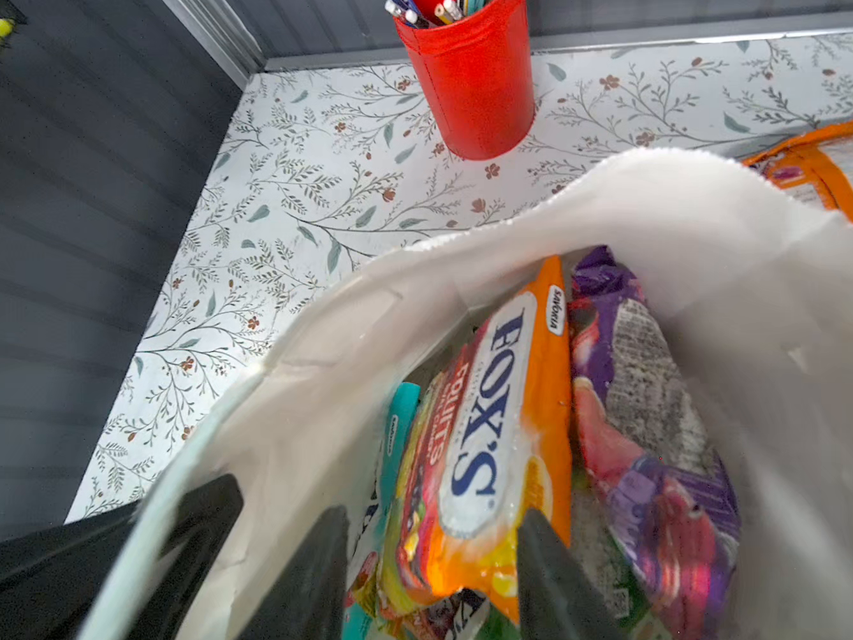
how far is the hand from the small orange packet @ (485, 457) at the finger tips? Roughly 53 millimeters
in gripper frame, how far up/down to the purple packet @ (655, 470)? Down 28 millimeters
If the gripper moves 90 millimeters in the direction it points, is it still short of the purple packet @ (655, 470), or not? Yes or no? No
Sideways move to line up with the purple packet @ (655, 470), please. Right 76 millimeters
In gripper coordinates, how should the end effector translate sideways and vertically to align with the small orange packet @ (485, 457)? Right 20 millimeters, down 25 millimeters
